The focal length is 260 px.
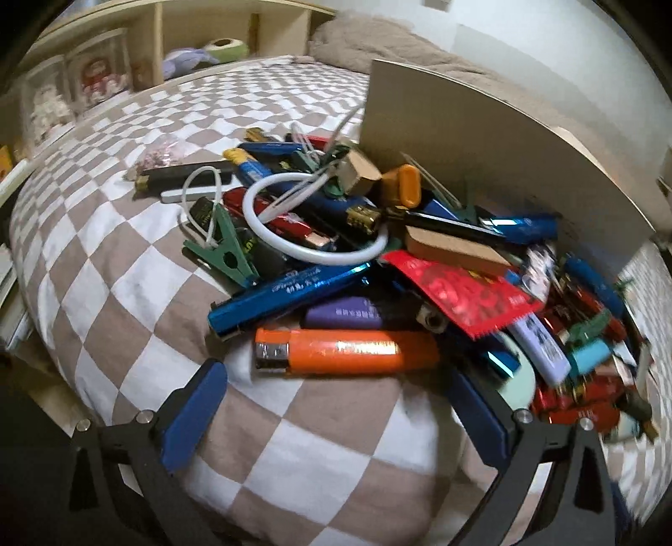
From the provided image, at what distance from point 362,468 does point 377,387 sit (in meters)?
0.04

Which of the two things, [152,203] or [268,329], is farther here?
[152,203]

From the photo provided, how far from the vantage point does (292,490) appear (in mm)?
77

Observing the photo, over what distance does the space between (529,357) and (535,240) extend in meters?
0.10

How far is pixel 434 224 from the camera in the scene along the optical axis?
139mm

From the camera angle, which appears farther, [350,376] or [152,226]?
[152,226]

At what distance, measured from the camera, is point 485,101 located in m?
0.12

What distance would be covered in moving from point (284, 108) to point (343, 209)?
0.32 metres

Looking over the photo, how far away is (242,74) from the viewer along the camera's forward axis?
494 mm

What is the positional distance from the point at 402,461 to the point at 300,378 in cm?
5.7

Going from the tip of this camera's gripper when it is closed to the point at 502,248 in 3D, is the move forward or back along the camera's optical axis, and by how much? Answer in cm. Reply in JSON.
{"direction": "forward", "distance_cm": 3.3}

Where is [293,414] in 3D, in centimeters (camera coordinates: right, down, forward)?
(-1.6, 5.1, 9.5)

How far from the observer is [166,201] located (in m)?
0.15

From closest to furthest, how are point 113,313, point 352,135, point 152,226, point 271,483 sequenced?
point 271,483
point 113,313
point 152,226
point 352,135

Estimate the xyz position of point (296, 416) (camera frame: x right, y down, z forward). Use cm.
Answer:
(-1.5, 5.2, 9.5)

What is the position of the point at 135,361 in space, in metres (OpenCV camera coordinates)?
(-0.094, 0.035, 0.093)

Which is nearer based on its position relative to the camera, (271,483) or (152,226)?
(271,483)

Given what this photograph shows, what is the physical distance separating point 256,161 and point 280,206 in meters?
0.08

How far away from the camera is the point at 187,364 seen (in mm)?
98

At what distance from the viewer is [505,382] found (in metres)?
0.10

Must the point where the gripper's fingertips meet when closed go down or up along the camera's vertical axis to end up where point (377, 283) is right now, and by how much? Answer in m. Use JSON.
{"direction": "up", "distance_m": 0.037}

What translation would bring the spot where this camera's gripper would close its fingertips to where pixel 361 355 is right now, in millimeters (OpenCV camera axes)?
(12, -6, -25)

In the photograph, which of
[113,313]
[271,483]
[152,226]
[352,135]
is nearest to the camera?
[271,483]

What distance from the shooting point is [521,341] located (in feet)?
0.37

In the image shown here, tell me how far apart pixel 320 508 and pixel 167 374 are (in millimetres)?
86

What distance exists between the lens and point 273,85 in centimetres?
42.9

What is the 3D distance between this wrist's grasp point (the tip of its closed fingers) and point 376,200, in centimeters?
10.0
